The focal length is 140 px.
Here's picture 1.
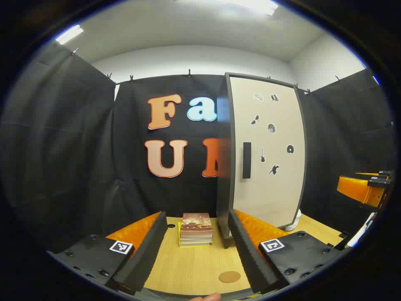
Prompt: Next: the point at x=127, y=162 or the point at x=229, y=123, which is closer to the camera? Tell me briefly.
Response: Should be the point at x=229, y=123.

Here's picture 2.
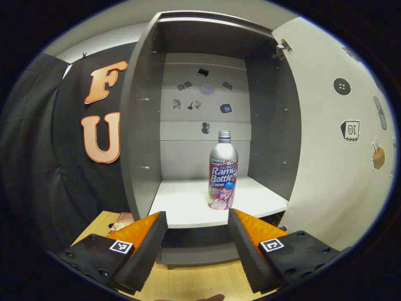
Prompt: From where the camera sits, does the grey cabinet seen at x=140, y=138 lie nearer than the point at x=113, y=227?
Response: Yes.

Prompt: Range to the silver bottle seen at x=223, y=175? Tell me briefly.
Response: Roughly 26.0 centimeters from the viewpoint.

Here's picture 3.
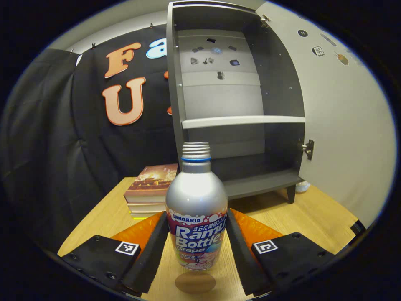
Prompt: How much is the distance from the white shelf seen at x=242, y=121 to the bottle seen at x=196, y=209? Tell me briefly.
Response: Roughly 23.8 centimeters in a straight line.

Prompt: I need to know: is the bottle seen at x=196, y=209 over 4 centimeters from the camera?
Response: Yes.

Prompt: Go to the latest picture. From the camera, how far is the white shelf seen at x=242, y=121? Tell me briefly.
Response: Somewhere near 27.7 centimeters.

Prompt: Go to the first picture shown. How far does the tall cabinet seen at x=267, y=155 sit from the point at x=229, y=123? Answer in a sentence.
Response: That's roughly 20.6 centimeters.

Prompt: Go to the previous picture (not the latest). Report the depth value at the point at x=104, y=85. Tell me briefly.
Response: 56.7 centimeters from the camera.

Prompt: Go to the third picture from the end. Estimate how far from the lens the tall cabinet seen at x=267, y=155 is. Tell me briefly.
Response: Roughly 48.2 centimeters from the viewpoint.

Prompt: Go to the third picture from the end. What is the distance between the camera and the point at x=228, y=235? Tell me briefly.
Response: Approximately 48.0 centimeters.

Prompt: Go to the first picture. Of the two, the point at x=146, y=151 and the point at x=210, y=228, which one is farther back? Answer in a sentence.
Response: The more distant is the point at x=146, y=151.

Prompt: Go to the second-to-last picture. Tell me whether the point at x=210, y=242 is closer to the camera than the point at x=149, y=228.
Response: No.

